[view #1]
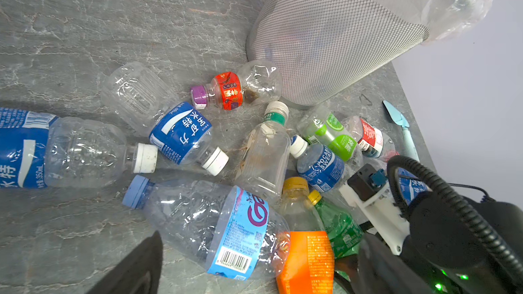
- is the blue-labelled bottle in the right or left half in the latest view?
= left
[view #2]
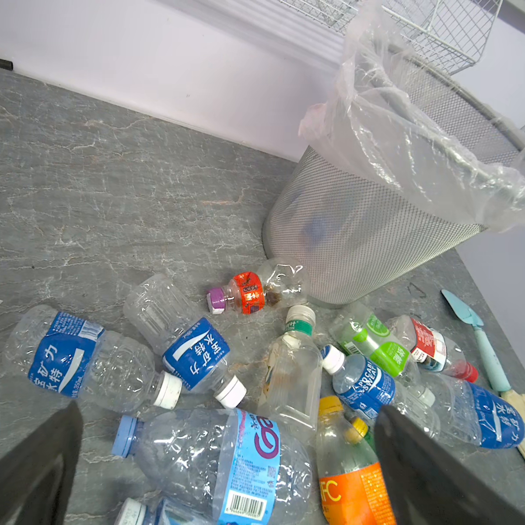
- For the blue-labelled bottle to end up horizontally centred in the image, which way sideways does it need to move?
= right
